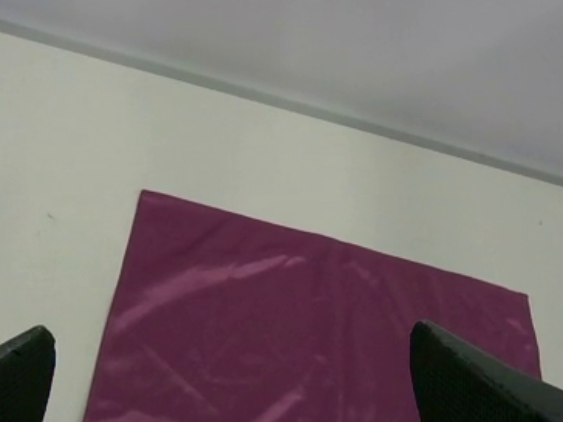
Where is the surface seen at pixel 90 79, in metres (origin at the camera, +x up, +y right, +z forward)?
(0.152, -0.221, 0.694)

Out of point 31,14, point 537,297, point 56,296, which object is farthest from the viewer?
point 537,297

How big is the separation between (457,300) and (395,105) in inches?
10.48

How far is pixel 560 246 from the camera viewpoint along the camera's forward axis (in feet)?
2.743

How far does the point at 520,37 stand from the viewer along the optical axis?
72.3cm

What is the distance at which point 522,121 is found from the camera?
83.8cm

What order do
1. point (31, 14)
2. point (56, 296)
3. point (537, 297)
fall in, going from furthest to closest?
point (537, 297)
point (31, 14)
point (56, 296)

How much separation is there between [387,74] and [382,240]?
20.7 cm

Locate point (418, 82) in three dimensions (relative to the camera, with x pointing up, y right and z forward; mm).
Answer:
(159, 169, 780)

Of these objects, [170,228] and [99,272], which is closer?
[99,272]

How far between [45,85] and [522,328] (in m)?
0.616

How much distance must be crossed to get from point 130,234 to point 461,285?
0.391 meters

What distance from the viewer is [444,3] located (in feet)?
2.250

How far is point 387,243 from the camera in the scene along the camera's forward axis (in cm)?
72.5

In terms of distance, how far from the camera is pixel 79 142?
642 millimetres

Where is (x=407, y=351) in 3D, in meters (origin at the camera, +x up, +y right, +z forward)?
(-0.151, 0.134, 0.652)

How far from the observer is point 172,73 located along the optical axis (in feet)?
2.443

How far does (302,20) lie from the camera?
0.701m

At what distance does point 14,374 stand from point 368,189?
0.669m

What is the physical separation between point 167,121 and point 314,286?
255 mm

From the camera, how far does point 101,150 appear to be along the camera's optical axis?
0.646m

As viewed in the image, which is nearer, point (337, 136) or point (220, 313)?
point (220, 313)
